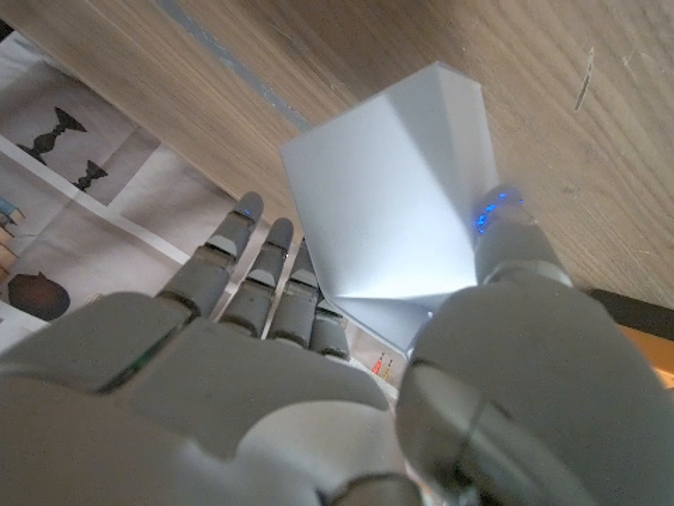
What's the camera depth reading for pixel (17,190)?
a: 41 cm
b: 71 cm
a
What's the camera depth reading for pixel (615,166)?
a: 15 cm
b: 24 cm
b
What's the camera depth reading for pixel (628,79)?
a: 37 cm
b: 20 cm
b
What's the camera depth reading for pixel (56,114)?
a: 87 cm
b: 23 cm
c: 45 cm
c
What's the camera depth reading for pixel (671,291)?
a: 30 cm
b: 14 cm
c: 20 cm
a
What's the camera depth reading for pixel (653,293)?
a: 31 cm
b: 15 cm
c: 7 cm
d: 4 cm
a
